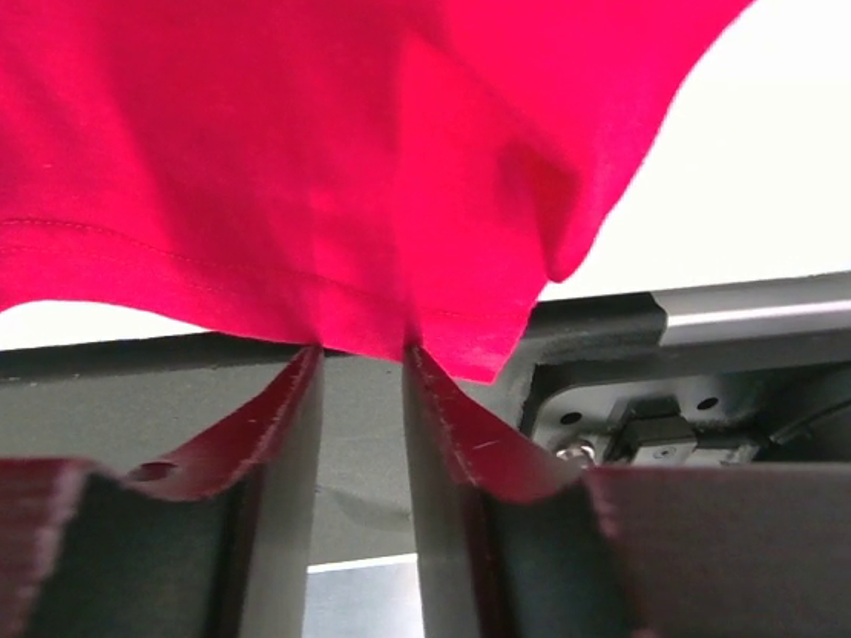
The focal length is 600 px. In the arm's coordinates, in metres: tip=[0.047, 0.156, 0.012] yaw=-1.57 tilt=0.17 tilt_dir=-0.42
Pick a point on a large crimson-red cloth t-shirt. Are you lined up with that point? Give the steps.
Large crimson-red cloth t-shirt: pixel (345, 134)
Where the gripper would land: (362, 358)
Offset right in the image ≈ -0.003 m
Offset up in the image ≈ 0.063 m
Image right, in the arm's axes = (cos(yaw), sin(yaw)) = (cos(-1.57), sin(-1.57)) = (0.001, -1.000)
Image up, in the arm's axes = (-sin(yaw), cos(yaw)) = (1.000, 0.001)
Move = offset right × image right + offset up × image up = -0.003 × (0.001, -1.000) + 0.063 × (1.000, 0.001) = (0.063, 0.003) m
New position = tip + move = (0.047, 0.156) + (0.063, 0.003) = (0.110, 0.159) m
Distance to move = √(0.063² + 0.003²) = 0.063 m
Lined up (within 0.02 m)? 0.063 ≥ 0.02, so no
